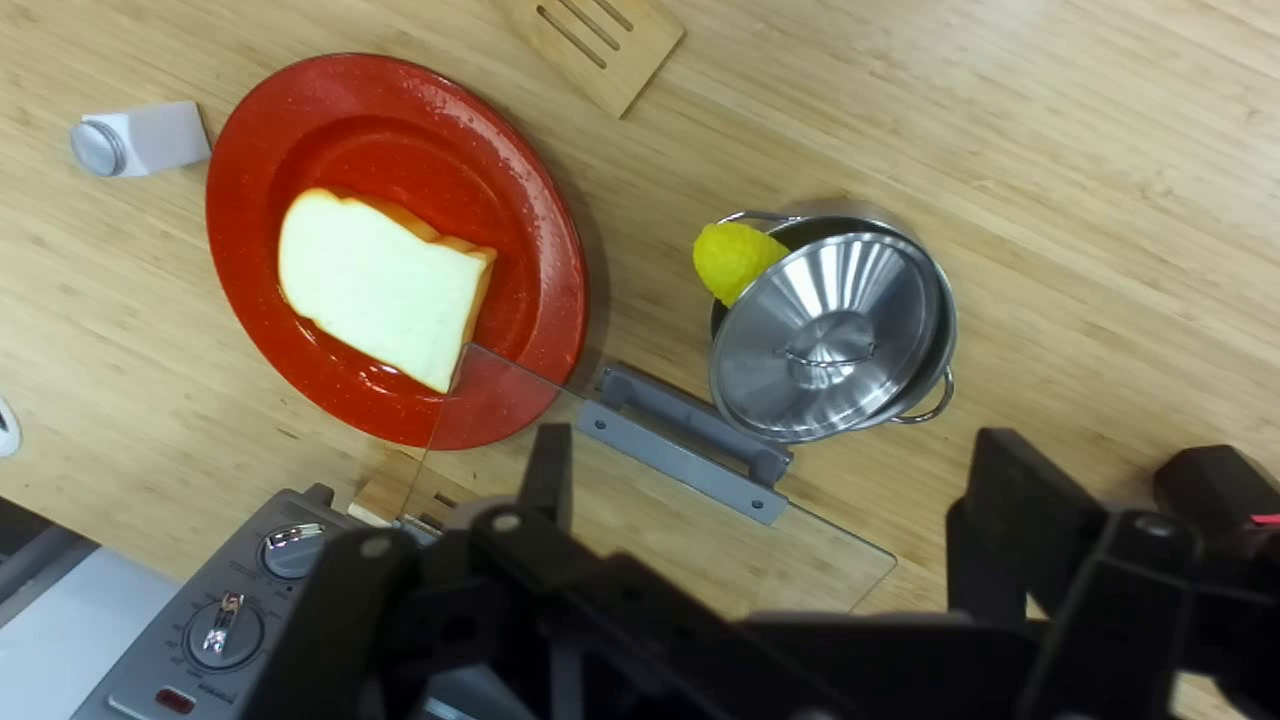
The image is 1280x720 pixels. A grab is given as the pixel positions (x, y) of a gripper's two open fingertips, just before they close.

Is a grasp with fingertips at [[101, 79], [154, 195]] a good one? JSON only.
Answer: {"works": true}

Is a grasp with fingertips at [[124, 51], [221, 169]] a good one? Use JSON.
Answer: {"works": false, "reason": "slips"}

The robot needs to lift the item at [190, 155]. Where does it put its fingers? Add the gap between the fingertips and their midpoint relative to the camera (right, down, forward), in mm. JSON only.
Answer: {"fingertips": [[114, 89], [166, 188]], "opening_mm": 60, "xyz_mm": [-303, -136, 446]}

